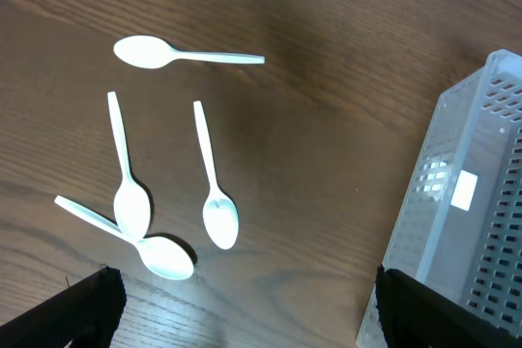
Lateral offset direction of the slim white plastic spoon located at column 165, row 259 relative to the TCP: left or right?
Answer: Left
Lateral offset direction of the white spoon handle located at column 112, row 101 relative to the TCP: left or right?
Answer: Left
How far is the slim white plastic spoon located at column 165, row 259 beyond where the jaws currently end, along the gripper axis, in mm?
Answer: 191 mm
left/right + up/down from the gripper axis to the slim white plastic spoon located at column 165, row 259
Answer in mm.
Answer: Left: 88 mm and down: 159 mm
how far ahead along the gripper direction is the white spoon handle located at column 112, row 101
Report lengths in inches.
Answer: 11.1 in
